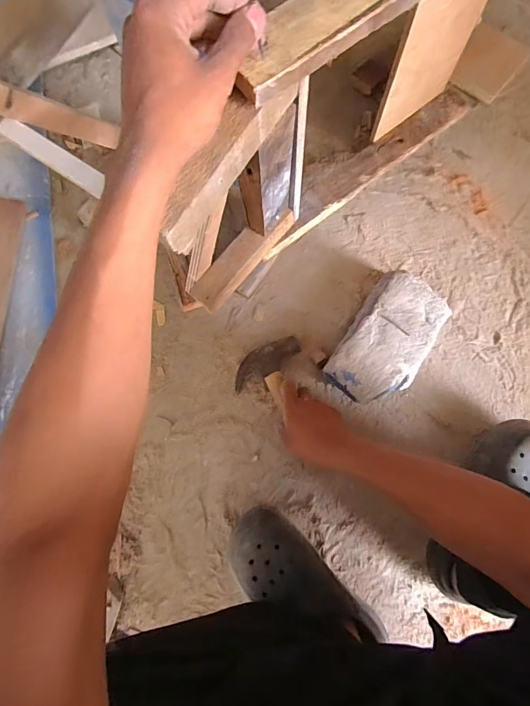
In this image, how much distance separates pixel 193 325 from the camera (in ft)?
2.11

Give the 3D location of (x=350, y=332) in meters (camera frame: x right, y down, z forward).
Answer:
(0.139, -0.034, 0.609)

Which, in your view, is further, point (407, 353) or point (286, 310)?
point (286, 310)

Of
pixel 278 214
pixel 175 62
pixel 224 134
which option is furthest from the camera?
pixel 278 214

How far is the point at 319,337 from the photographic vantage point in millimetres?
647

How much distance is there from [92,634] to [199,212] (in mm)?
301

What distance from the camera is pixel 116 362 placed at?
0.767 feet

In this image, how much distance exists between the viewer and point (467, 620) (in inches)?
21.65

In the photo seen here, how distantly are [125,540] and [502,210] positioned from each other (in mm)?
829

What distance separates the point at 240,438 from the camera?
0.60m

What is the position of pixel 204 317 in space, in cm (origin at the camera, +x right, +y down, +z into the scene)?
(-10.5, -6.2, 64.2)

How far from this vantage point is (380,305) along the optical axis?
0.56 metres

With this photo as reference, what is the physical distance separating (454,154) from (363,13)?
18.07 inches

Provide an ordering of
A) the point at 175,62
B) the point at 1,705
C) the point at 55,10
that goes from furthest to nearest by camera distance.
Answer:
the point at 55,10 → the point at 175,62 → the point at 1,705

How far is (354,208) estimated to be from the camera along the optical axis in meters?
0.67

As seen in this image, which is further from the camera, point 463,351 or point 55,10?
point 463,351

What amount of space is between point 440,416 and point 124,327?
536 mm

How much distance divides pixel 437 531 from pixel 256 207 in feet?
1.34

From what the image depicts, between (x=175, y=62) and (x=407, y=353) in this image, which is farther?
(x=407, y=353)

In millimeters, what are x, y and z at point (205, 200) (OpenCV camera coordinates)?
(-52, -132, 323)

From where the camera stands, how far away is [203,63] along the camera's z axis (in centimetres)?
24.2

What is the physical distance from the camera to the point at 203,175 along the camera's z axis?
31.1 cm
